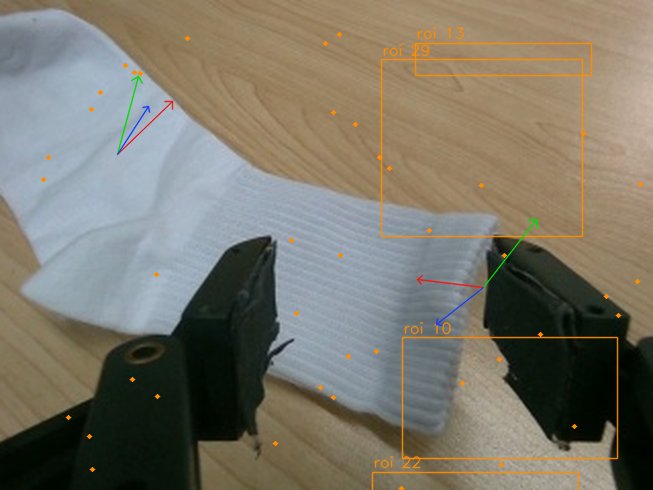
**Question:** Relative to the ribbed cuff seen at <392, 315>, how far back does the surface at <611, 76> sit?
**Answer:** 5.9 centimeters

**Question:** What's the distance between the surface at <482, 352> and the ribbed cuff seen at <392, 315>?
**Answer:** 3.3 centimeters

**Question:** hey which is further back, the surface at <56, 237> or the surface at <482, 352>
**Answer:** the surface at <56, 237>

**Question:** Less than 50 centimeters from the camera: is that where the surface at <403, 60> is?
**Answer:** yes

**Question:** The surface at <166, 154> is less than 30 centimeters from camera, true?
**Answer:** yes

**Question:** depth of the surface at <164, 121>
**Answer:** 19.9 centimeters

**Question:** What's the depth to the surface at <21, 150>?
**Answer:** 20.4 centimeters

